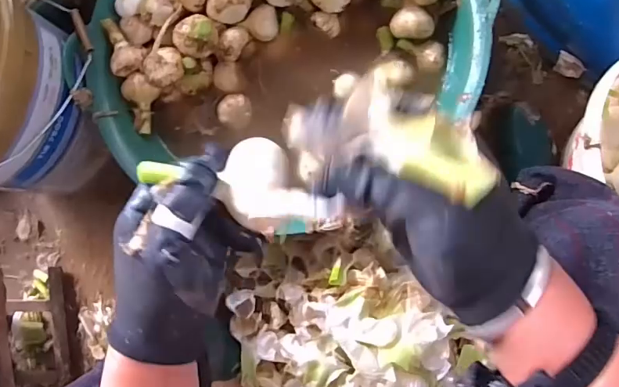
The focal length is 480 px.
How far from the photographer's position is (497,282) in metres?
0.214

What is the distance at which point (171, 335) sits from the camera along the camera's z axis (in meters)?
0.276

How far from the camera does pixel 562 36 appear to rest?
613mm

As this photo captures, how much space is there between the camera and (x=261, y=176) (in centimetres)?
27.6

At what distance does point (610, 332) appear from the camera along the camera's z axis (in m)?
0.212

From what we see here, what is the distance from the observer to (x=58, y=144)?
2.035ft

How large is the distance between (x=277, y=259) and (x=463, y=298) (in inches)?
19.57

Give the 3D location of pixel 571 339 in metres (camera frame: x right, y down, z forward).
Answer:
(0.132, 0.070, 0.206)

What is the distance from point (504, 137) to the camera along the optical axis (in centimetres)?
66.6

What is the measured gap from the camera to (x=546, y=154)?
62.6 cm

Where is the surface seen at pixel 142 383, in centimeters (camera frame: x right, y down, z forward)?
(-10.0, 11.7, 26.7)

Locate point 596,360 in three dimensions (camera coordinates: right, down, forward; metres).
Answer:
(0.149, 0.082, 0.203)

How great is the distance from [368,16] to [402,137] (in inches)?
18.75

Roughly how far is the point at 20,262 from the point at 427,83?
2.589 feet

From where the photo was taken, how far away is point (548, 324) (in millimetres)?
209
